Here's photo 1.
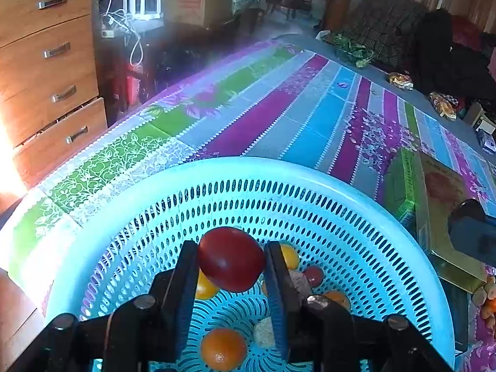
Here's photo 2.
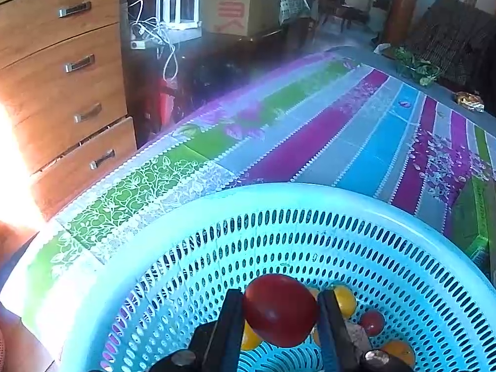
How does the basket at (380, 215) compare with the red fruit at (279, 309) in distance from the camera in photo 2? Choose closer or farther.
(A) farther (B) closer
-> (A)
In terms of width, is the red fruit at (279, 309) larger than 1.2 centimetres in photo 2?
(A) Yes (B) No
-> (A)
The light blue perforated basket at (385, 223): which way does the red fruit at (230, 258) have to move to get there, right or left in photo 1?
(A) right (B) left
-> (A)
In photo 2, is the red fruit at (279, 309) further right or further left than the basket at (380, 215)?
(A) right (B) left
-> (B)
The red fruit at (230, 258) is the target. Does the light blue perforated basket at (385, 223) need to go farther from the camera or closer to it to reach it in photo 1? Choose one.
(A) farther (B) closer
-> (B)
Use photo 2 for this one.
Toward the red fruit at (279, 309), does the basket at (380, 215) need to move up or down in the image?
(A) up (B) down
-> (B)
